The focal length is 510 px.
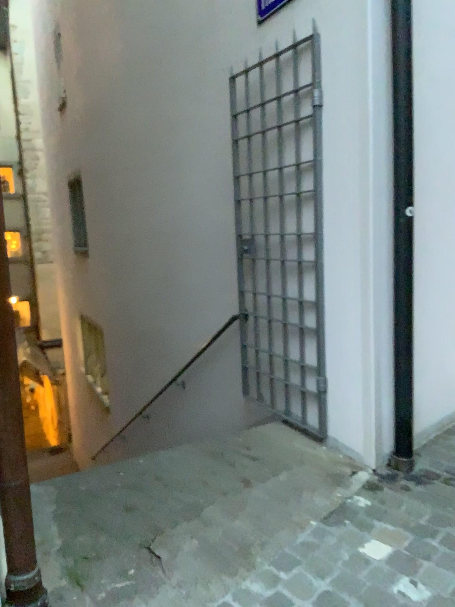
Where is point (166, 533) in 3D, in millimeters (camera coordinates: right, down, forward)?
(-245, 956, 2055)

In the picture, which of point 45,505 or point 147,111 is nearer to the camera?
point 45,505

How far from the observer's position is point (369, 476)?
2.43 metres

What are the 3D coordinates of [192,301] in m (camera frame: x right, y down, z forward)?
(-0.31, 0.04, 4.62)

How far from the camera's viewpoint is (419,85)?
8.40 feet

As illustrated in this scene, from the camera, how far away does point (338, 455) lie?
267 centimetres

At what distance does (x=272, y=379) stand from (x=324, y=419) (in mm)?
551

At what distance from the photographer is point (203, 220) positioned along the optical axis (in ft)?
13.7

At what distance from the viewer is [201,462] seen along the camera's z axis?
8.69ft

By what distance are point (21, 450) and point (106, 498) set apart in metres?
1.18

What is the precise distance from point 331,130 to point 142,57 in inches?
124

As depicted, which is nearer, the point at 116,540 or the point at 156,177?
the point at 116,540

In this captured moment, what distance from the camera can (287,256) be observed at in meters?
3.03

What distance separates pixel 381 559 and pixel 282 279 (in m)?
1.66

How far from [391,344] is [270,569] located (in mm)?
1103

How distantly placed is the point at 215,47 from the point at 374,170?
202cm

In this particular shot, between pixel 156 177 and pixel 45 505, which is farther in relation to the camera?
pixel 156 177

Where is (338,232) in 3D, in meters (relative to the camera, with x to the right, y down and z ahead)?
(0.56, -0.32, 2.54)

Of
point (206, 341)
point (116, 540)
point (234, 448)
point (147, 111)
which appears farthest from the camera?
point (147, 111)

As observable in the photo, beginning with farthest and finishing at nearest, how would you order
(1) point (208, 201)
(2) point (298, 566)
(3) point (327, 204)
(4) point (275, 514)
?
(1) point (208, 201) > (3) point (327, 204) > (4) point (275, 514) > (2) point (298, 566)

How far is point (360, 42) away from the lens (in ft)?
7.39

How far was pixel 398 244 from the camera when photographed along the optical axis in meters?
2.30

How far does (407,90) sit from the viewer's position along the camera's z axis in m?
2.25
